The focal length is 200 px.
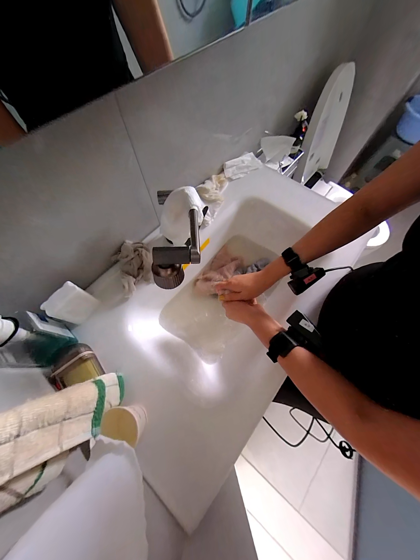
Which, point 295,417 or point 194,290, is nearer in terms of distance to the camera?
point 194,290

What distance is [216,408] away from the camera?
0.39 metres

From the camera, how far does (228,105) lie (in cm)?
68.1

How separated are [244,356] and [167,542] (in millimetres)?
305

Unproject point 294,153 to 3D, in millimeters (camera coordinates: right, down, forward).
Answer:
(332, -497, 764)

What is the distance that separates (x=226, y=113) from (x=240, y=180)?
0.30 m

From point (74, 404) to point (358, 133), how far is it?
5.236 feet

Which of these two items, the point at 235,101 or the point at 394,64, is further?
the point at 394,64

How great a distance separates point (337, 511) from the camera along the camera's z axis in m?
0.88

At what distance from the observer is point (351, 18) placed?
653 mm

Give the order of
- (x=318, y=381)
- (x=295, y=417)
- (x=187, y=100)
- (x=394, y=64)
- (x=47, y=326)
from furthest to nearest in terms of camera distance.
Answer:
(x=394, y=64) → (x=295, y=417) → (x=187, y=100) → (x=47, y=326) → (x=318, y=381)

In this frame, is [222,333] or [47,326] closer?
[47,326]

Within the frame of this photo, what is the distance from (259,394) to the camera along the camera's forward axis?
1.272 feet

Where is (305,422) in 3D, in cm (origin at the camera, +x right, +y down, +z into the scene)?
(31.8, 47.2, 64.9)

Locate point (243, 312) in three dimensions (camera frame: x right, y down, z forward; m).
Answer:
(0.070, 0.069, 0.412)

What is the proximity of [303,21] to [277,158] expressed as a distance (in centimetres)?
33.5

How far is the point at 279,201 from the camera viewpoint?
61.8 centimetres

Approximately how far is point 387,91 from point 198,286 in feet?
4.46

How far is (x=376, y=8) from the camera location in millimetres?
673

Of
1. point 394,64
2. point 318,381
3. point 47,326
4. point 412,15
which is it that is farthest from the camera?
point 394,64

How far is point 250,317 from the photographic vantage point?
39.8 cm

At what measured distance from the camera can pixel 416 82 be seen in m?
1.12

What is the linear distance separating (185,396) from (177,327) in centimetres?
18.8
